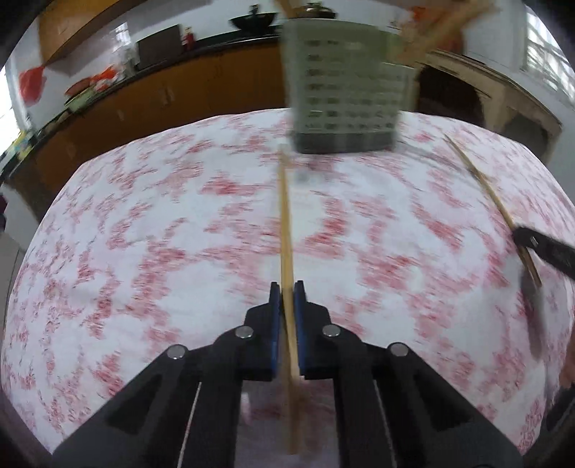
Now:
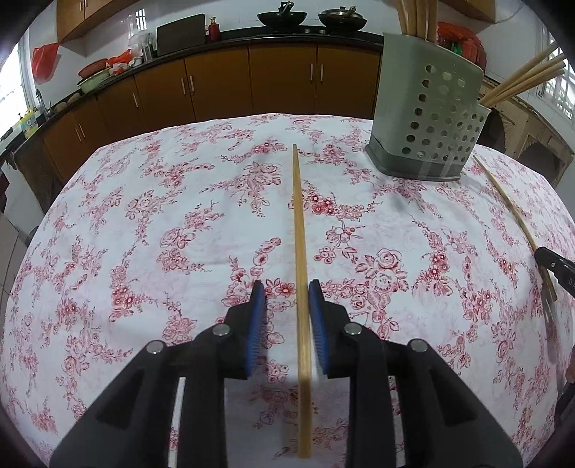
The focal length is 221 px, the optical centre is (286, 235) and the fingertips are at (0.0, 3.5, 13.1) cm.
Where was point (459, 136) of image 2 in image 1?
[373, 102]
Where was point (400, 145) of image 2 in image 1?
[304, 123]
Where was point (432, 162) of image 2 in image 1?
[347, 133]
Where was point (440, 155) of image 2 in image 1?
[354, 125]
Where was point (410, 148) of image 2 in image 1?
[316, 123]
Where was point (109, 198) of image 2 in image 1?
[83, 204]
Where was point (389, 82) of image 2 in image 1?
[288, 66]
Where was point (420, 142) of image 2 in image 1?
[326, 115]
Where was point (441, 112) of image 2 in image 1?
[341, 81]
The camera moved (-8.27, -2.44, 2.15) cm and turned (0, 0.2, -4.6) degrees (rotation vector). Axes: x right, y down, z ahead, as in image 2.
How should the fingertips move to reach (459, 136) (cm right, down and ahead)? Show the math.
Match in image 1: (373, 102)
Lens distortion: too large to triangulate
Depth by eye ≈ 16.1 cm
Right of the camera ≈ 18.1 cm
Down from the camera ≈ -10.3 cm
From the fingertips = (right, down, depth) − fingertips = (18.1, -10.3, 16.1) − (0.0, 3.5, 13.1) = (18.1, -13.8, 3.0) cm
Would the fingertips close on that exact spot? no
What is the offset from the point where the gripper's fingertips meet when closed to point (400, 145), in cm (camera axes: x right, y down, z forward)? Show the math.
Match in image 1: (304, 123)
Lens distortion: too large to triangulate
Depth by eye ≈ 18.1 cm
Right of the camera ≈ 11.0 cm
Down from the camera ≈ -8.6 cm
From the fingertips = (right, down, depth) − fingertips = (11.0, -8.6, 18.1) − (0.0, 3.5, 13.1) = (11.0, -12.1, 5.0) cm
Would the fingertips close on that exact spot? no
